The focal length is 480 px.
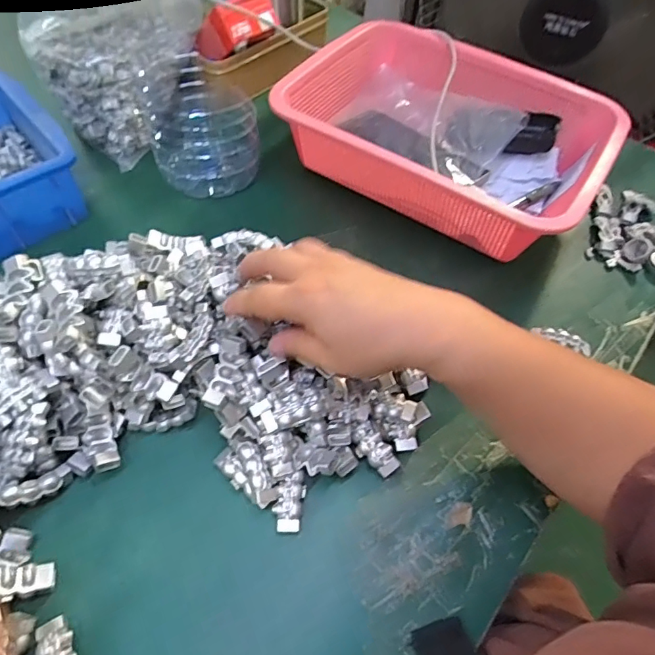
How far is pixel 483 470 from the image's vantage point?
0.345 metres

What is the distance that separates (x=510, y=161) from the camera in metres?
0.498

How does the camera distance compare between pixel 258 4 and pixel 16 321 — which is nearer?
pixel 16 321

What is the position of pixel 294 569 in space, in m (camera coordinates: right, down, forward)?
(-0.021, 0.156, 0.309)

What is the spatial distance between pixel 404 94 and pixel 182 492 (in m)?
0.458

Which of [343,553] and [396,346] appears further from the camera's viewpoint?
[343,553]

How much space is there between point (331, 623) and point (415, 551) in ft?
0.224

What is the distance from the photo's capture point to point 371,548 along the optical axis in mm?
313

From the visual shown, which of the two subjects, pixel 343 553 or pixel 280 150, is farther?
pixel 280 150

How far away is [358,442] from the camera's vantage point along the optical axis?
13.35 inches

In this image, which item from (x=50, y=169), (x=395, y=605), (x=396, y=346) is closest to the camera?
(x=396, y=346)

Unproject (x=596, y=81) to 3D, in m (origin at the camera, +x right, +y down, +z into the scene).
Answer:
(0.463, -0.423, 0.825)

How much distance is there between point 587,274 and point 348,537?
0.332 metres

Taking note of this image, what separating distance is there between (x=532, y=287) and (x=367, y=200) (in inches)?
7.14

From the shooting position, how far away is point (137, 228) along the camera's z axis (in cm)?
46.7

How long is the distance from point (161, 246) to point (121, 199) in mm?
118

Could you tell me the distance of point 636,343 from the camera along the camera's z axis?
415mm

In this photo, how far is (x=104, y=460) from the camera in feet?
1.031

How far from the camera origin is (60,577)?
29.4 centimetres

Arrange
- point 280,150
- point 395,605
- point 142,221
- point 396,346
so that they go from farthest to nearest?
1. point 280,150
2. point 142,221
3. point 395,605
4. point 396,346

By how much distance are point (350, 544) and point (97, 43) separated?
0.517 meters

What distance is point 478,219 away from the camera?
426 millimetres

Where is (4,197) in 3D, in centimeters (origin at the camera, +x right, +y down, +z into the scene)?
(-26.5, -10.7, 39.5)
